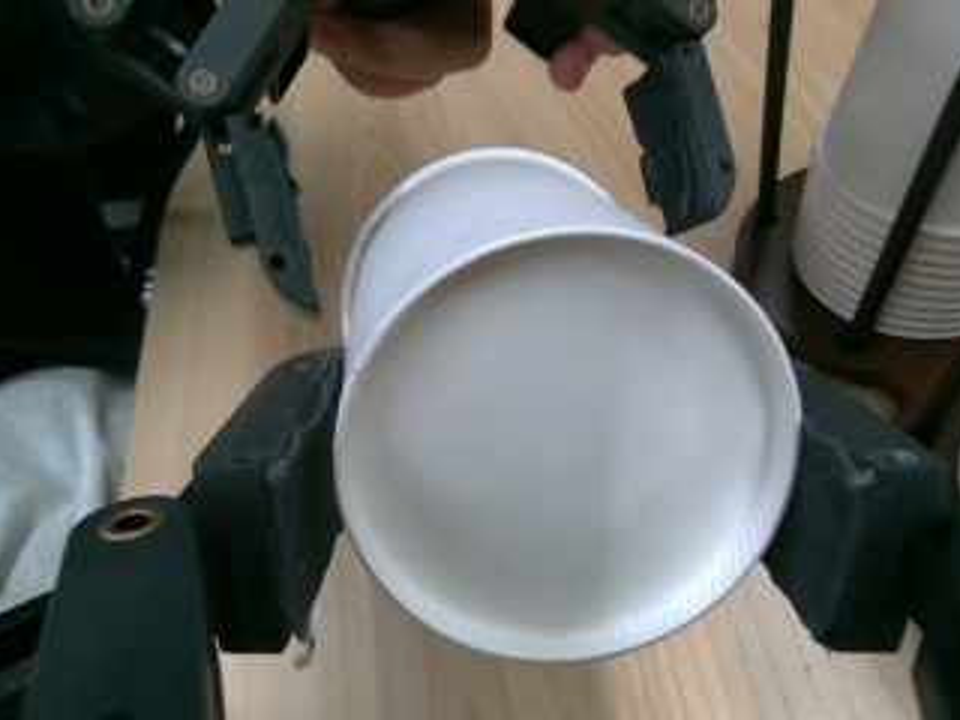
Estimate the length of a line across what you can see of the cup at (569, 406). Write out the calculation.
Actual span ≈ 5.4 cm
Edges: (343, 394), (798, 419)
Span in pixels = sqrt((798 - 343)^2 + (419 - 394)^2) = 456 px
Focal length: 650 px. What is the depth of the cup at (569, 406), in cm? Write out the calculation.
Depth = focal length * actual span / span in pixels = 650 * 5.4 / 456 = 7.7 cm
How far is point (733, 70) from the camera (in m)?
0.33
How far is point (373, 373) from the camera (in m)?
0.08
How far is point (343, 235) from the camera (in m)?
0.32
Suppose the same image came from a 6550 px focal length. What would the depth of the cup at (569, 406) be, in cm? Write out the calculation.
Depth = focal length * actual span / span in pixels = 6550 * 5.4 / 456 = 77.6 cm
